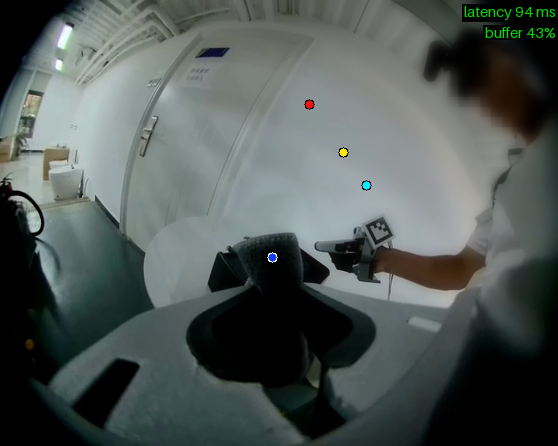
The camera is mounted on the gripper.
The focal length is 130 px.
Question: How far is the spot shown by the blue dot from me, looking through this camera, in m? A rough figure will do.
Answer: 0.08 m

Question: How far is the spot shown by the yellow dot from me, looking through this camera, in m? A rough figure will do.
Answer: 0.65 m

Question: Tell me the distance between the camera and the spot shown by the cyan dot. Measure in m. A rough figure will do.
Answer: 0.67 m

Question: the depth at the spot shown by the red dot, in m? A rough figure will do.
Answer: 0.60 m

